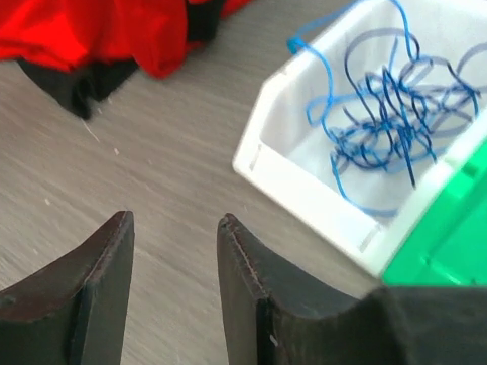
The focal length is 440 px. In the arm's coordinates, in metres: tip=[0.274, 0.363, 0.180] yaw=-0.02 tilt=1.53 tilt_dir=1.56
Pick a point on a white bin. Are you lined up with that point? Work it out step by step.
White bin: pixel (458, 20)
Spot straight below the gripper: (236, 349)
Offset right in the picture ≈ 0.175 m
Offset up in the picture ≈ 0.179 m
Picture right, in the arm's axes = (cos(yaw), sin(yaw)) = (cos(-0.02), sin(-0.02)) = (1.000, -0.020)
Picture up, in the arm's axes = (-sin(yaw), cos(yaw)) = (0.020, 1.000)
Move = offset right × picture right + offset up × picture up = 0.175 × (1.000, -0.020) + 0.179 × (0.020, 1.000) = (0.179, 0.175) m
Target = tip + move = (0.274, 0.363) + (0.179, 0.175) = (0.453, 0.538) m
Length of the move = √(0.179² + 0.175²) = 0.250 m
Lined up (within 0.02 m)? 0.250 ≥ 0.02, so no
